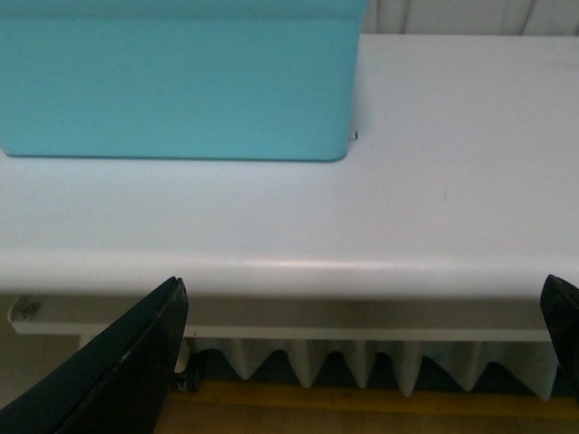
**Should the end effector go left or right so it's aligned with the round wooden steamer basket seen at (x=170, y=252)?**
The camera can't see the round wooden steamer basket from here.

